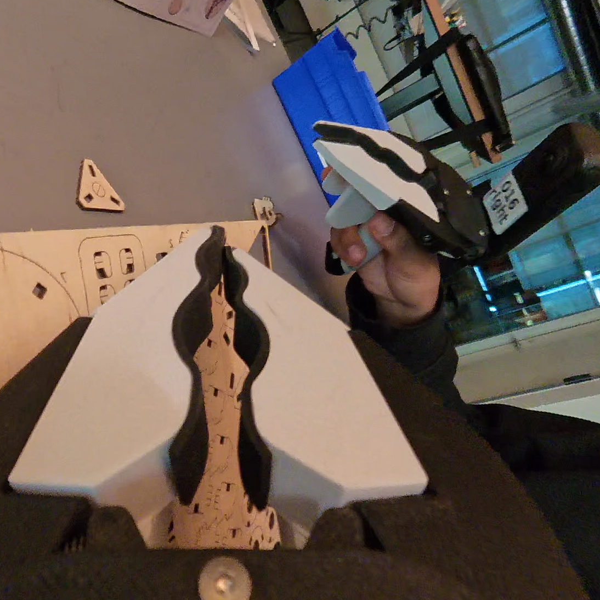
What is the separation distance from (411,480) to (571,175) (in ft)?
0.966

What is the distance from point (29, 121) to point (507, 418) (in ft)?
1.737

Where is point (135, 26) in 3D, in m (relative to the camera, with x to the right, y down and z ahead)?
(-0.118, -0.196, 0.293)

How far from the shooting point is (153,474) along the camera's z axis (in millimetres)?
66

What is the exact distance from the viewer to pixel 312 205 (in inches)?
21.74

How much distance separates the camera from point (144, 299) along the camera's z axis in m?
0.098

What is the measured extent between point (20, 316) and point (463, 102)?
1884 mm

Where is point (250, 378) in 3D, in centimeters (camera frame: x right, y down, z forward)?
(-1.1, 1.7, 9.4)

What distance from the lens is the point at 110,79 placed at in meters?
0.243

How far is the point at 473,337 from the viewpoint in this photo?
197.45 inches

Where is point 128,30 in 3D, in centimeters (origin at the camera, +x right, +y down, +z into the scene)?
(-11.9, -18.5, 28.1)

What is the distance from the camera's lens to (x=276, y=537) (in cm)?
20.1

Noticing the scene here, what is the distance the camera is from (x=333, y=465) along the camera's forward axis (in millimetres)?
70

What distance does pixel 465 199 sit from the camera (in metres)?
0.355

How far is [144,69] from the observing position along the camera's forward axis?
0.285m
